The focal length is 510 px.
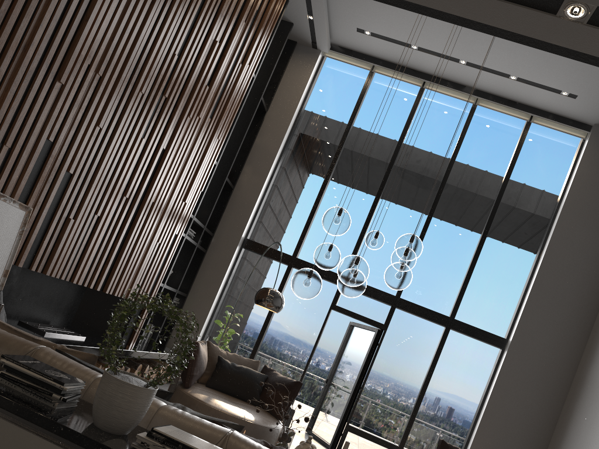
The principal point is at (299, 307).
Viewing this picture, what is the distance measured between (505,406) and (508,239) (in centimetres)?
249

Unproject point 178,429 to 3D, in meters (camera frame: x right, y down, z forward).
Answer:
(-0.47, 0.47, 1.99)

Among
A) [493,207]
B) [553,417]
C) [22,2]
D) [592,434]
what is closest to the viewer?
[22,2]

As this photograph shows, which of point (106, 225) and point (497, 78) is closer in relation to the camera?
point (106, 225)

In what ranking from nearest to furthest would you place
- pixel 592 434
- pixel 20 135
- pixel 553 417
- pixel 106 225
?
pixel 20 135, pixel 106 225, pixel 592 434, pixel 553 417

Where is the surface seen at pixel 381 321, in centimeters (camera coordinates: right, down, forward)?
(126, 21, 783)

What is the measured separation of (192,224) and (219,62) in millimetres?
2450

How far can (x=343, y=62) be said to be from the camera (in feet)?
27.1

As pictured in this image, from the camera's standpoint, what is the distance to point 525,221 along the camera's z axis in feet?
25.4

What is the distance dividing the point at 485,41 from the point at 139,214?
16.8ft

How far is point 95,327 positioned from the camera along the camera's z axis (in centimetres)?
592

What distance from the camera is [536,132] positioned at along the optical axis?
7.90 metres

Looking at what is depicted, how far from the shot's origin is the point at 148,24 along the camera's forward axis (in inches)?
169

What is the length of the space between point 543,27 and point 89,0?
125 inches

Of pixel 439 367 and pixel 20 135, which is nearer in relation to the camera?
pixel 20 135

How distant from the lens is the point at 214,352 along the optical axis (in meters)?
6.27

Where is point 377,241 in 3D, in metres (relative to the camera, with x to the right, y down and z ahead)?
(0.66, -0.56, 4.34)

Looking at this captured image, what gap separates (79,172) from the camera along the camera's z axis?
4.19 meters

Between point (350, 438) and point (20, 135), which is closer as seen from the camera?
point (20, 135)

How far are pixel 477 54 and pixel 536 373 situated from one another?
4.54 metres

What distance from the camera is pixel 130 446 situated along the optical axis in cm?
186

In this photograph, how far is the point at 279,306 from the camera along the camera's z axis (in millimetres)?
5211

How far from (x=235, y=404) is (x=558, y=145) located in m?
6.28
